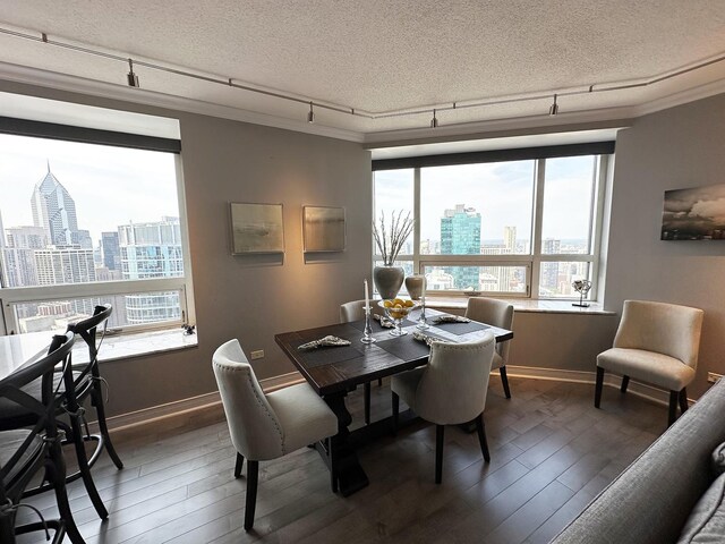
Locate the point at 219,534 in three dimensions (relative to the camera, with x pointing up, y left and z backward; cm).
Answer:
(-133, 73, -151)

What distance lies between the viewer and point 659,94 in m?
2.44

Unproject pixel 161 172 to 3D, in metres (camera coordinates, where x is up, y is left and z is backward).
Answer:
(0.95, 1.92, -2.84)

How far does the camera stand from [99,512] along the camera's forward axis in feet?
5.21

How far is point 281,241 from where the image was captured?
292 cm

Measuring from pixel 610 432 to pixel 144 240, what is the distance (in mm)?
4256

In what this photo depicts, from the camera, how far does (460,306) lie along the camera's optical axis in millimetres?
3289

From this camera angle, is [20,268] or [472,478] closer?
[472,478]

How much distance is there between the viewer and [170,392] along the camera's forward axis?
255 centimetres

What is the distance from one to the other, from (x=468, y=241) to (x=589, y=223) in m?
1.30

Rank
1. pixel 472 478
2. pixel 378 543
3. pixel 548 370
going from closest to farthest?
pixel 378 543 → pixel 472 478 → pixel 548 370

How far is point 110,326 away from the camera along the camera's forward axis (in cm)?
276

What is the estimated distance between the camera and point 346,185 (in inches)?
128

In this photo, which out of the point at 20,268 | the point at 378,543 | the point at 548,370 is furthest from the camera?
the point at 548,370

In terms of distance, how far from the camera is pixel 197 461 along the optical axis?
2.02 meters

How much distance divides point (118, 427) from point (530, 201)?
4.58m

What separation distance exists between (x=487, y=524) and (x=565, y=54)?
9.14 ft

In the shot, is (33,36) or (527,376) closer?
(33,36)

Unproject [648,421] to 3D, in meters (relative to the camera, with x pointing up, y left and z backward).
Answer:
(-1.19, -2.29, -2.38)

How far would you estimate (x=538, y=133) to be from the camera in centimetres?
291

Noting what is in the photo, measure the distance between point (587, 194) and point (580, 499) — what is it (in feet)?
9.79

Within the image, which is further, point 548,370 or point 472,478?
point 548,370

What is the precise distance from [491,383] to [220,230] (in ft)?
9.97
